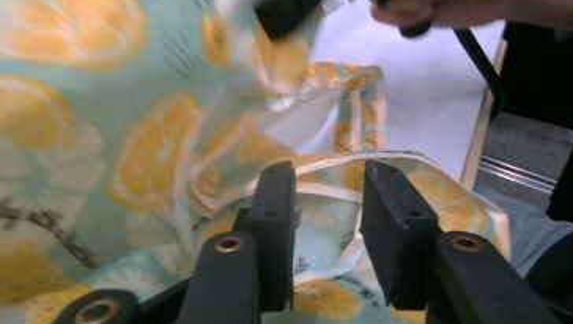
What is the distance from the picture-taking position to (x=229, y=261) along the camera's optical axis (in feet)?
0.209

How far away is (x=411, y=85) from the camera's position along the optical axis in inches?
12.32

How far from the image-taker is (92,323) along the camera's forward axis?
0.053 m

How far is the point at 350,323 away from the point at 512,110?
1457 mm

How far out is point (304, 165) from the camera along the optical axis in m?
0.183

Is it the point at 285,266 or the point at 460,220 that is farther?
the point at 460,220

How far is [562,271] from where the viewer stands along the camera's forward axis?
27.5cm

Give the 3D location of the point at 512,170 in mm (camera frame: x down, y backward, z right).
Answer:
(30, -1158, 787)

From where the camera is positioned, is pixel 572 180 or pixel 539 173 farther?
pixel 539 173

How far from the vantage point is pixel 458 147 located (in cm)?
25.6

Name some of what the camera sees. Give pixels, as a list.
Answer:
- bag (81, 137)

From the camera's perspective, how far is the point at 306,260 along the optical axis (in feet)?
0.591

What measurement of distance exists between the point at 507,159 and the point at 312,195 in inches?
50.09

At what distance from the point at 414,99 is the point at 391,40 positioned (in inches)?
4.51

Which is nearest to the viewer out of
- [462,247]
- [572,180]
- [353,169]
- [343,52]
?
[462,247]

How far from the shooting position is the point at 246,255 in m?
0.066

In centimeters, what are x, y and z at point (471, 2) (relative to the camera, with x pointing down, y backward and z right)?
(-10.6, -22.3, 12.2)
